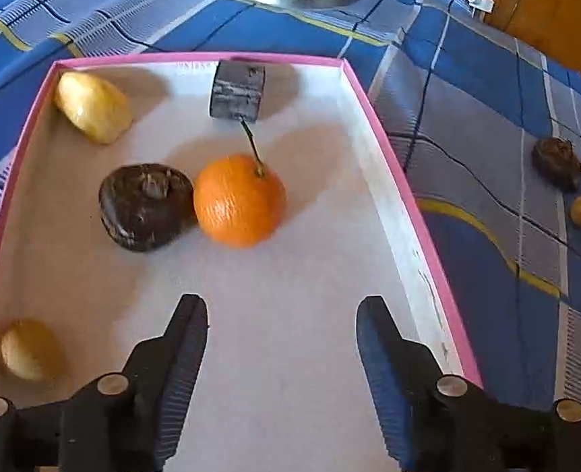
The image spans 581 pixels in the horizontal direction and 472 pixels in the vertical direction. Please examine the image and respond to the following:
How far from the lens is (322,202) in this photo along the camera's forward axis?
219 millimetres

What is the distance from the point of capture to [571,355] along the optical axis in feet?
0.65

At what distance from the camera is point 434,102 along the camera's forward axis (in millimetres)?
289

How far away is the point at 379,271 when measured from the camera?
0.20 metres

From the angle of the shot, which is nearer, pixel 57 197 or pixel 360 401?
pixel 360 401

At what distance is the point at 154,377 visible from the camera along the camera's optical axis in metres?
0.08

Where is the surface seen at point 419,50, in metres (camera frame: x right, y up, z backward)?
(0.117, 0.163, -0.331)

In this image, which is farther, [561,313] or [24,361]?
[561,313]

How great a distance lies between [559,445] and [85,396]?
92 mm

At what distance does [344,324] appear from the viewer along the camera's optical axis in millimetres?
184

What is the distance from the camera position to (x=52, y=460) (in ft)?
0.21

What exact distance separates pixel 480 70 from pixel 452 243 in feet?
0.77

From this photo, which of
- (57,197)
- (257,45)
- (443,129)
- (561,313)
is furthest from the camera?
(257,45)

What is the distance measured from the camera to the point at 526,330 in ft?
0.66

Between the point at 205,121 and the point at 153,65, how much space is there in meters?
0.05

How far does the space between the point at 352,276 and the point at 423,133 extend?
4.41 inches

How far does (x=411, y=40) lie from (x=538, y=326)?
10.70 inches

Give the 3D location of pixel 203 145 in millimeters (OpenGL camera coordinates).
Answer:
(-49, 51, -227)

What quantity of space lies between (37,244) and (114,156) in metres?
0.07

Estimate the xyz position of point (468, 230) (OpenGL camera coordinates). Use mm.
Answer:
(96, 1, -211)

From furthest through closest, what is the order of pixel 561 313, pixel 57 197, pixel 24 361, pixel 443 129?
pixel 443 129, pixel 561 313, pixel 57 197, pixel 24 361

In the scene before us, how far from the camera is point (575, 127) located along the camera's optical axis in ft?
1.12

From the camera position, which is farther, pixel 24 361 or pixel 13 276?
pixel 13 276
